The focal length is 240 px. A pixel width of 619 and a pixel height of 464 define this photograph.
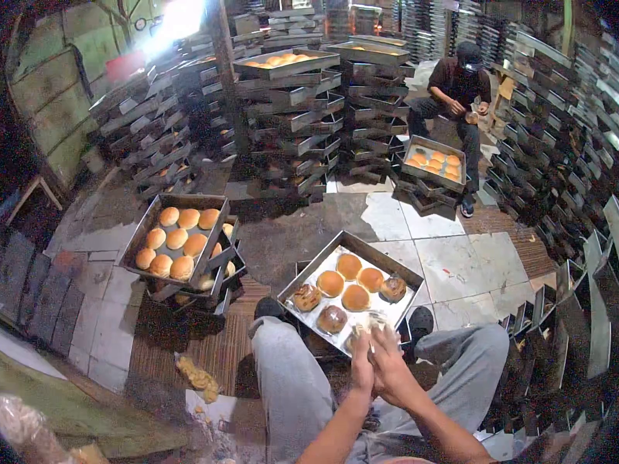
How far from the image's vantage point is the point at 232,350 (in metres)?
0.915

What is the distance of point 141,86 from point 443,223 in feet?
6.174

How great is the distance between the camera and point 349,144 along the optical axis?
1.307m

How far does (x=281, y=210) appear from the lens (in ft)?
4.580

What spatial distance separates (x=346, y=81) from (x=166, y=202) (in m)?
1.067

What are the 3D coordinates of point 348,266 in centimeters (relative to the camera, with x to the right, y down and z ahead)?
(16.1, 14.1, 95.6)

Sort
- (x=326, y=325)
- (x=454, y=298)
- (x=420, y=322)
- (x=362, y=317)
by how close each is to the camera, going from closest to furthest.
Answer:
(x=362, y=317)
(x=326, y=325)
(x=420, y=322)
(x=454, y=298)

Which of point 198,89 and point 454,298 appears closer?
point 454,298

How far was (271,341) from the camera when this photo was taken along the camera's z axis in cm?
46.7

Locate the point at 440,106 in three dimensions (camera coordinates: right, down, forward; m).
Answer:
(0.970, -0.925, 1.382)

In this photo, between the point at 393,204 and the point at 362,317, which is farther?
the point at 393,204

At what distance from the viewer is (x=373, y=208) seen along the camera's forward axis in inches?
55.36

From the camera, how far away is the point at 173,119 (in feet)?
3.783

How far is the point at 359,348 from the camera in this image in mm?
417

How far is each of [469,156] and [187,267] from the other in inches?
66.02

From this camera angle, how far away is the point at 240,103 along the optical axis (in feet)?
4.022

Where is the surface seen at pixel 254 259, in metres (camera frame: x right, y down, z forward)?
(-0.294, 0.149, 1.250)

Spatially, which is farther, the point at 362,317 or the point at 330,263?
the point at 330,263

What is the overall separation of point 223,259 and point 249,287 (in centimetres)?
26.2

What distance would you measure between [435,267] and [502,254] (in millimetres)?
506

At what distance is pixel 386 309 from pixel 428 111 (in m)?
1.471

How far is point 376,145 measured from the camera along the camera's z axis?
1.366 m

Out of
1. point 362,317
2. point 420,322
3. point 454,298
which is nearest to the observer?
point 362,317
